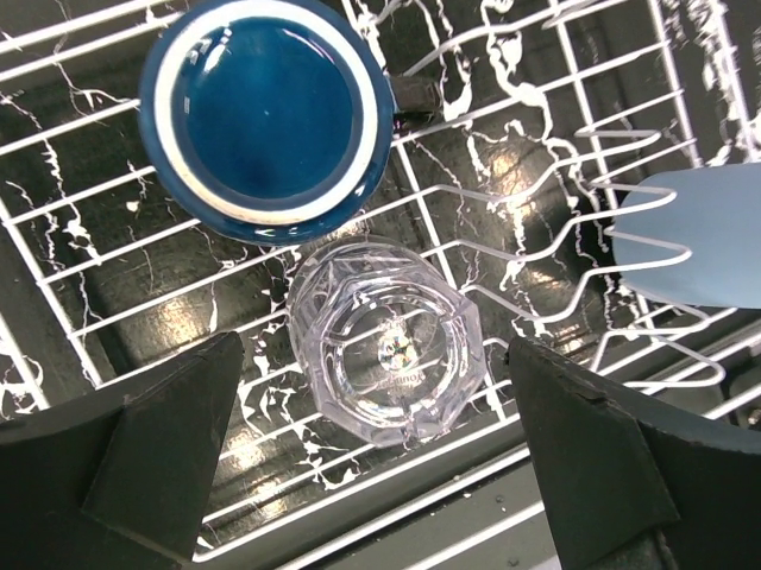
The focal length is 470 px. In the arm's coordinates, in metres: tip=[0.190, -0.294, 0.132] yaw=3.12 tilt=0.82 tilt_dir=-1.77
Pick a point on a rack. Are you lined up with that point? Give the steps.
Rack: at (133, 20)
Spot straight below the gripper: (368, 341)
Error right in the picture ≈ -0.107 m
Error up in the picture ≈ 0.150 m
Picture right, in the arm's axes = (cos(yaw), sin(yaw)) = (cos(3.12), sin(3.12)) = (-1.000, 0.022)
Picture up, in the arm's axes = (-sin(yaw), cos(yaw)) = (-0.022, -1.000)
Move = error right · picture right + error up · picture up = -0.107 · (-1.000, 0.022) + 0.150 · (-0.022, -1.000) = (0.104, -0.152) m
Target = tip + move = (0.190, -0.294) + (0.104, -0.152) = (0.294, -0.446) m
Length of the move = √(0.104² + (-0.152)²) = 0.184 m
Lined up (within 0.02 m)? 0.184 ≥ 0.02, so no
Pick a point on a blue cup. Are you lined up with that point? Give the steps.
Blue cup: at (270, 112)
Spot straight below the gripper: (368, 341)
Error right in the picture ≈ -0.034 m
Error up in the picture ≈ 0.076 m
Picture right, in the arm's axes = (cos(yaw), sin(yaw)) = (cos(3.12), sin(3.12)) = (-1.000, 0.022)
Picture up, in the arm's axes = (-sin(yaw), cos(yaw)) = (-0.022, -1.000)
Move = error right · picture right + error up · picture up = -0.034 · (-1.000, 0.022) + 0.076 · (-0.022, -1.000) = (0.032, -0.077) m
Target = tip + move = (0.190, -0.294) + (0.032, -0.077) = (0.222, -0.371) m
Length of the move = √(0.032² + (-0.077)²) = 0.083 m
Lined up (within 0.02 m)? 0.083 ≥ 0.02, so no
